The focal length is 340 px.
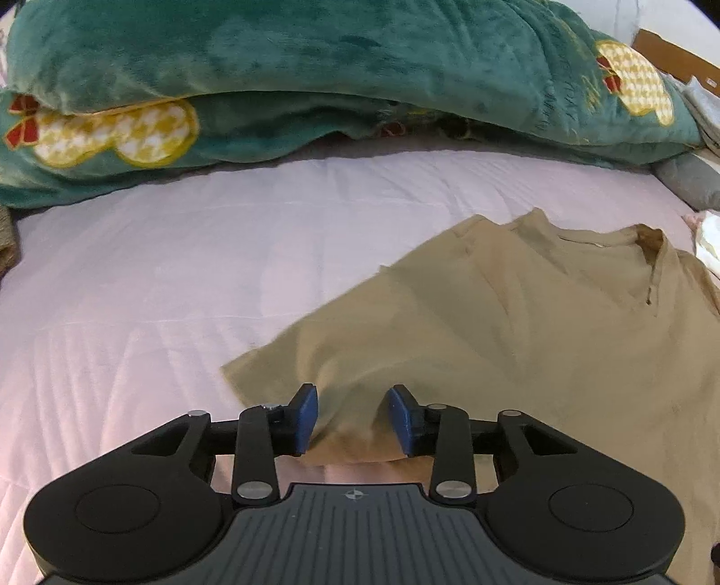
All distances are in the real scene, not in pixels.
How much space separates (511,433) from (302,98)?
1.076 feet

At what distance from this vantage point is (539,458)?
0.206 feet

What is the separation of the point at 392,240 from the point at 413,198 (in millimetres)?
76

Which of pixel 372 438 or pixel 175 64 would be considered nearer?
pixel 372 438

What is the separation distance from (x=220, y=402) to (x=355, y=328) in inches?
3.28

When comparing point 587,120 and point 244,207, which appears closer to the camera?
point 244,207

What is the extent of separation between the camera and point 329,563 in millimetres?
40

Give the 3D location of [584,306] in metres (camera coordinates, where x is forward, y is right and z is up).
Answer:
(0.221, 0.181, 0.001)

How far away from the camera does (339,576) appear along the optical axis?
0.123 feet

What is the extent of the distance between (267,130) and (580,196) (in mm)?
403

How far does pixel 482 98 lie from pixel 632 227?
0.24 m

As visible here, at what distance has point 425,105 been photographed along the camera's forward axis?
316 mm

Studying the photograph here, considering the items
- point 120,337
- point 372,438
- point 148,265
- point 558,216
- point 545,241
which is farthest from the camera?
point 558,216

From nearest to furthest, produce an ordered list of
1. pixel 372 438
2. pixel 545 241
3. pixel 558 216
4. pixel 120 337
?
pixel 372 438 < pixel 120 337 < pixel 545 241 < pixel 558 216

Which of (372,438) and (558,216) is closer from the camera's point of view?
(372,438)

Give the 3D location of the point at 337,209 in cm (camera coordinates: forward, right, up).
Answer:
(28.6, -1.6, 8.6)

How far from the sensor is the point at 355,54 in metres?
0.24

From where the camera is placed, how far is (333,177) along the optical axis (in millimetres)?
324

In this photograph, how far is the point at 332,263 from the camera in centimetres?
24.1

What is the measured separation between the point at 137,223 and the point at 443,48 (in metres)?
0.35

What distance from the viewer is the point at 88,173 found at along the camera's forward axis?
0.27 meters

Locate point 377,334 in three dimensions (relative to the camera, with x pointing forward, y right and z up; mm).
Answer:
(182, 12, -15)

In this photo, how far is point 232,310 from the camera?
0.21 metres
